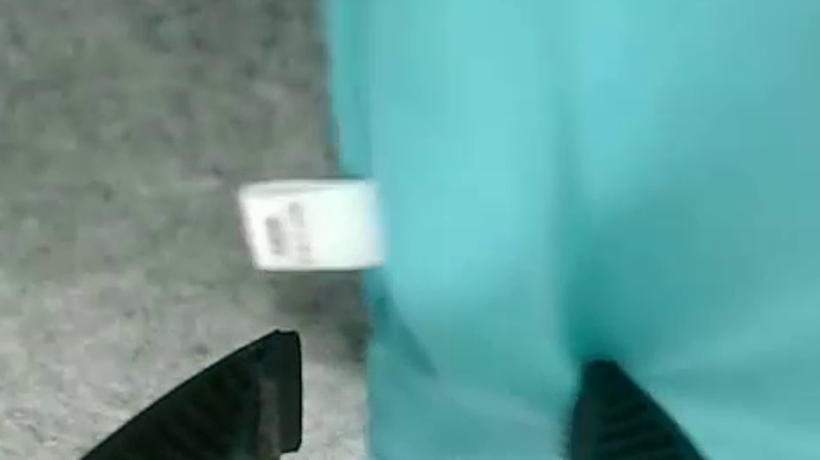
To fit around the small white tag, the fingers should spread 2 cm.
